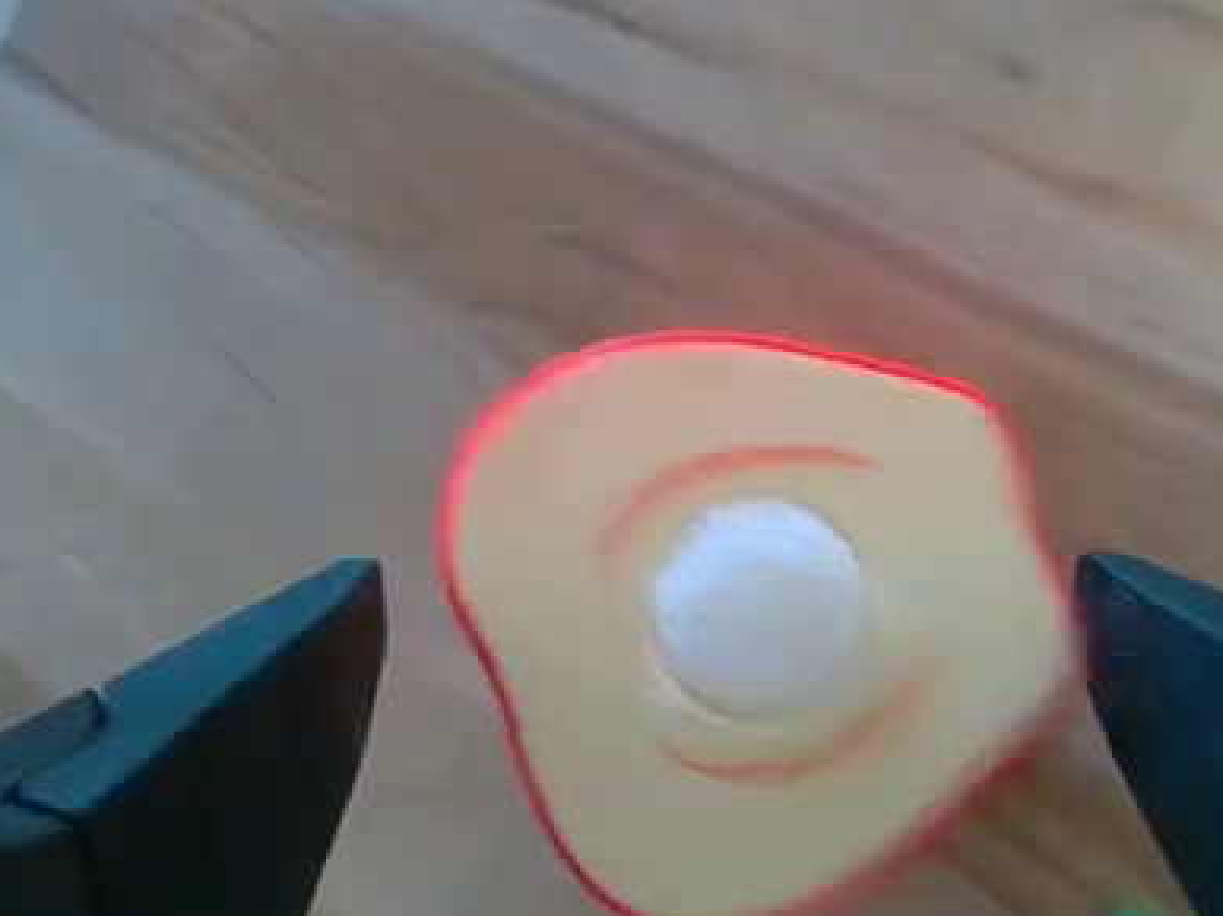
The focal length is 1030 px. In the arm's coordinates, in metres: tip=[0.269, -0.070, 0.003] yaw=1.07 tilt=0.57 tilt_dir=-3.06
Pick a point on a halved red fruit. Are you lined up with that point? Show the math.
Halved red fruit: pixel (752, 587)
Going straight down, the gripper lands at: (749, 588)
Gap right in the picture ≈ 0.003 m
Gap up in the picture ≈ 0.001 m
Picture right, in the arm's axes = (cos(yaw), sin(yaw)) = (cos(1.07), sin(1.07)) = (0.480, 0.877)
Picture up, in the arm's axes = (-sin(yaw), cos(yaw)) = (-0.877, 0.480)
Move = gap right * picture right + gap up * picture up = 0.003 * (0.480, 0.877) + 0.001 * (-0.877, 0.480) = (0.001, 0.003) m
Goal = tip + move = (0.269, -0.070) + (0.001, 0.003) = (0.270, -0.067) m
Distance to move = sqrt(0.001^2 + 0.003^2) = 0.003 m
Lined up (within 0.02 m)? 0.003 < 0.02, so yes
